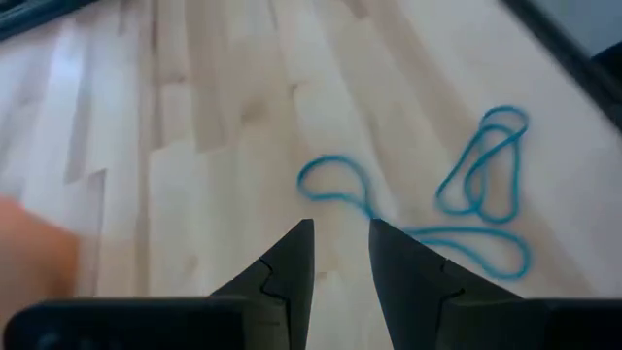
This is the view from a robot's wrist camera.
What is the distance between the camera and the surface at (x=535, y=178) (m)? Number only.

0.188

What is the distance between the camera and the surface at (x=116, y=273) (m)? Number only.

0.228

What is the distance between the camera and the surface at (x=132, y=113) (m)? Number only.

0.299

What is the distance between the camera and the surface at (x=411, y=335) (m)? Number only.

0.072

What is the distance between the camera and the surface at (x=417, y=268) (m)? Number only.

0.070

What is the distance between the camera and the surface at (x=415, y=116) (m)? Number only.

0.225

